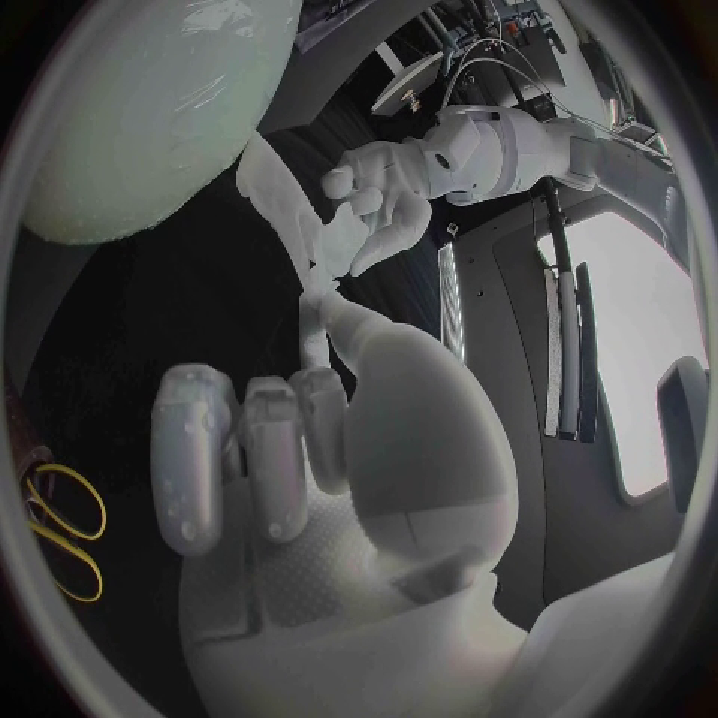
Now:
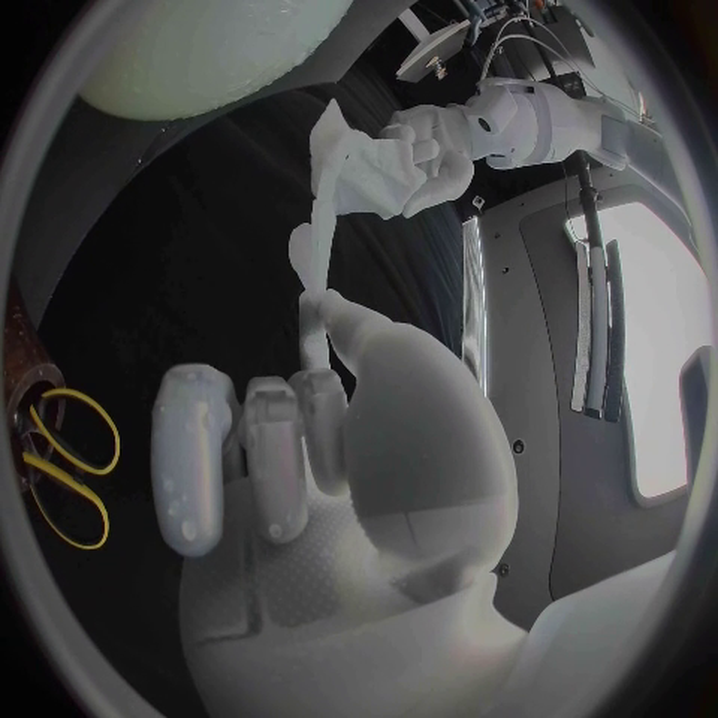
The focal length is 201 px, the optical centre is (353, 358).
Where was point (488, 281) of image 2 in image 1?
[464, 307]
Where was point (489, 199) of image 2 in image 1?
[463, 225]
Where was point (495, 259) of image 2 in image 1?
[470, 284]
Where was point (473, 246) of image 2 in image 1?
[448, 272]
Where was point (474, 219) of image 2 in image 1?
[449, 245]
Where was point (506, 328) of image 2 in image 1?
[482, 351]
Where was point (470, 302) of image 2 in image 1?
[447, 328]
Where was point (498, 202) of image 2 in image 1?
[472, 227]
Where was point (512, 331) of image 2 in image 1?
[488, 354]
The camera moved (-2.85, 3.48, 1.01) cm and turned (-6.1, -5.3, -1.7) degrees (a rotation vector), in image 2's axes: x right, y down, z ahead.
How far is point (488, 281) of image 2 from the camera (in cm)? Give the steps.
Match in image 1: (464, 307)
Lens distortion: too large to triangulate
Depth ≈ 172.7 cm
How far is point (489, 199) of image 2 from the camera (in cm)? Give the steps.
Match in image 1: (463, 225)
Lens distortion: too large to triangulate
Depth ≈ 197.1 cm
